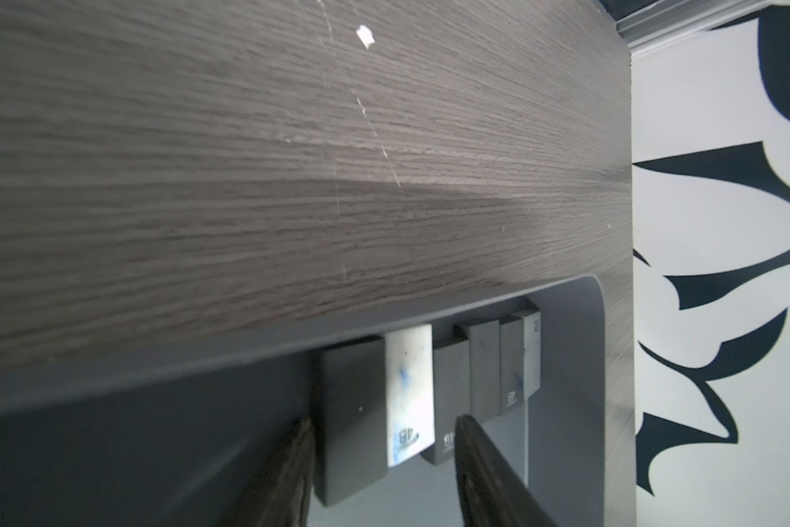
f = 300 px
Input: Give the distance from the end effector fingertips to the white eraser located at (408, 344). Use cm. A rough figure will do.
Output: 3cm.
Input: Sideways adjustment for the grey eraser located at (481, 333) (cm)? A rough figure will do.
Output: Right 5cm.
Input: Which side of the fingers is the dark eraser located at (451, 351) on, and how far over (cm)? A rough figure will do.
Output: Right 3cm.
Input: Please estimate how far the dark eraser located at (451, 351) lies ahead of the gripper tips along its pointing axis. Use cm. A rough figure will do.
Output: 3cm.
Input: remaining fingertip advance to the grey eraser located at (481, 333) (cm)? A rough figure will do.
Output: 5cm.
